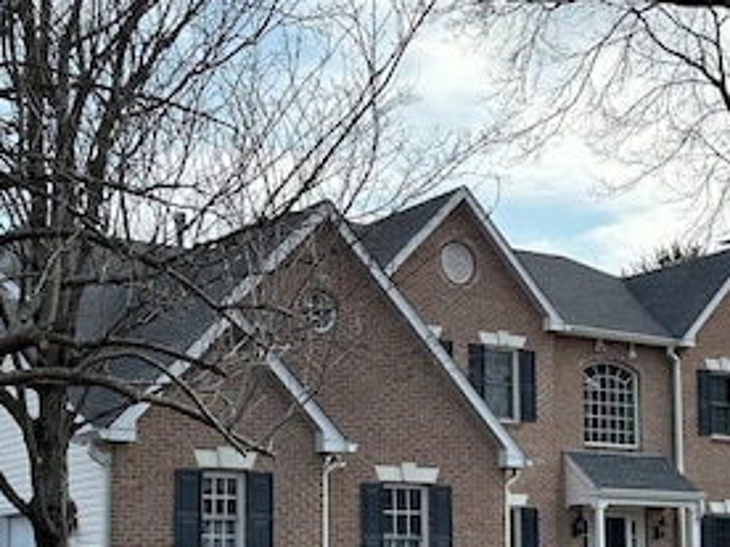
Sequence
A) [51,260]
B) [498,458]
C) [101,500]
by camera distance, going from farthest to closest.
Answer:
[498,458]
[101,500]
[51,260]

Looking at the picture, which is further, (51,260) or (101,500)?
(101,500)

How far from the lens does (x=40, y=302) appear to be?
901 cm

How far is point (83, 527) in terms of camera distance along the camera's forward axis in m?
17.4

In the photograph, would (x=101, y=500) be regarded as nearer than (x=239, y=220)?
No

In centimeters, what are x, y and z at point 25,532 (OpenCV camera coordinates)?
(-470, 359, 1901)

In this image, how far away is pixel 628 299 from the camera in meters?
29.1

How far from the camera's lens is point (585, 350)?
1045 inches

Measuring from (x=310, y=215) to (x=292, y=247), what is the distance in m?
0.63

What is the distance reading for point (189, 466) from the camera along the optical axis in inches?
706

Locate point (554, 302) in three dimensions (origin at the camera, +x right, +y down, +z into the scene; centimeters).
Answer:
(368, 58, 2686)

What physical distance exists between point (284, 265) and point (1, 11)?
2.97 m

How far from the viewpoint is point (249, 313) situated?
9338mm

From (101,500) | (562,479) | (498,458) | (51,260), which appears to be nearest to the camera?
(51,260)

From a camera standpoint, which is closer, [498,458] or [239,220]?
[239,220]

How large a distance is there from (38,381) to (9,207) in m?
2.65

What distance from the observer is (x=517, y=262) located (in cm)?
2503

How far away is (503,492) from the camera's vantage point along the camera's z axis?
21.5 meters

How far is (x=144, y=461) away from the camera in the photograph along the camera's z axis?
17644 mm

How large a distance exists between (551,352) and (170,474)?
396 inches

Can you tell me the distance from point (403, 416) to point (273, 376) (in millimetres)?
3459

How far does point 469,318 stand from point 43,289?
16351mm

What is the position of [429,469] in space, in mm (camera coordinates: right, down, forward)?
(974, 2941, 20584)
